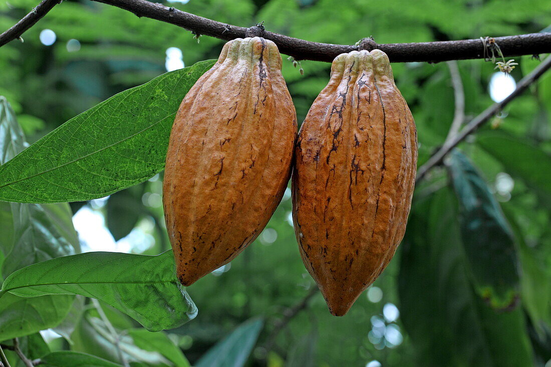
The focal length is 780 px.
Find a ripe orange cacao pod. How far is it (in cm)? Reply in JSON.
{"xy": [354, 177], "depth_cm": 47.9}
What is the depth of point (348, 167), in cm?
48.0
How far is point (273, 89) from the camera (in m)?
0.500
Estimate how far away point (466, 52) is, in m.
0.535
